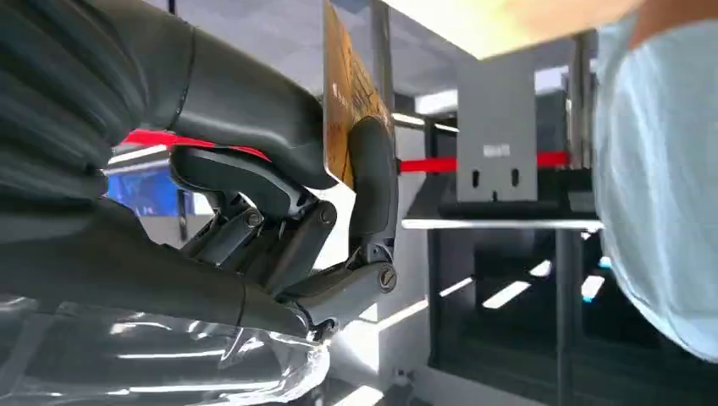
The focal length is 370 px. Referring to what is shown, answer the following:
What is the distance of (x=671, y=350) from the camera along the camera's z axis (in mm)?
2529

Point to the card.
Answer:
(349, 101)
